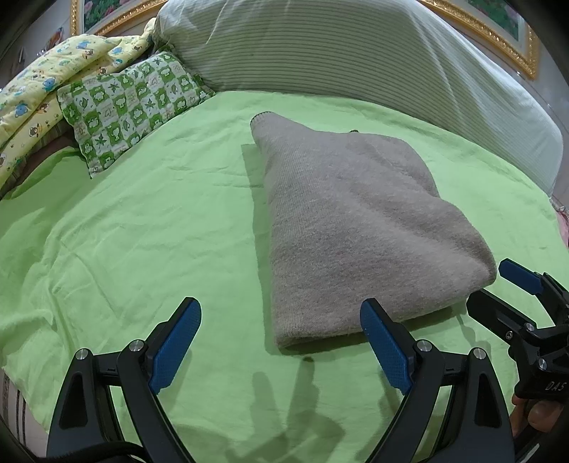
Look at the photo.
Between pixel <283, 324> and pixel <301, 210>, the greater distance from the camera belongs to pixel <301, 210>.
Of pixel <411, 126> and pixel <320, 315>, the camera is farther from pixel <411, 126>.
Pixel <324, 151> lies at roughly 20.8 cm from the camera.
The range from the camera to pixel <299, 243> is 15.7 cm.
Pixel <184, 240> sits 21.3 cm from the camera.
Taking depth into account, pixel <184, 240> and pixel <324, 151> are 17.0 cm apart.
